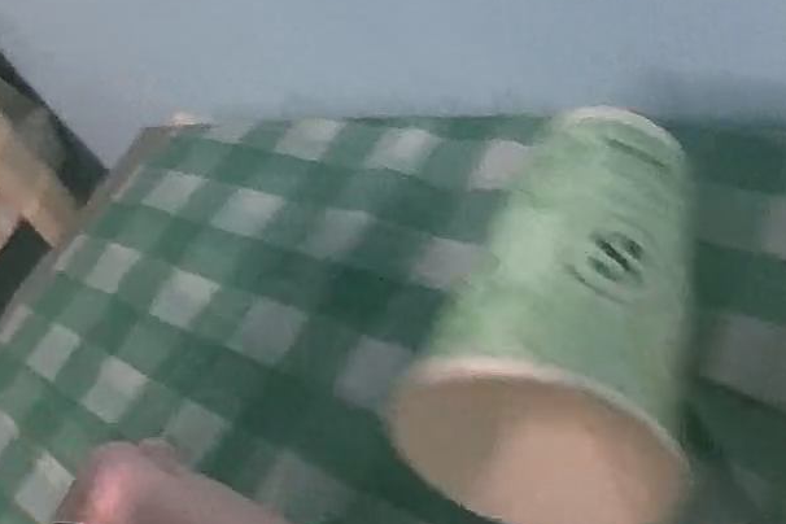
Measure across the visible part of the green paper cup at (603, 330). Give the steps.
Physical span ≈ 13.1 cm
Opposite edges: (496, 519), (689, 181)
Apparent span = √((689 − 496)² + (519 − 181)²) = 389 px
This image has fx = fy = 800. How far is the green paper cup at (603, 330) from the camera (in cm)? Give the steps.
Distance from the camera = focal length × physical span / apparent span = 800 × 13.1 / 389 = 26.9 cm
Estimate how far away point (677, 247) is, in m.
0.239
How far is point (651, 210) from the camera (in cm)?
23.7
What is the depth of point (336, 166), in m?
0.414
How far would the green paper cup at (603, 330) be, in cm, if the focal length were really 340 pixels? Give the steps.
Distance from the camera = focal length × physical span / apparent span = 340 × 13.1 / 389 = 11.4 cm
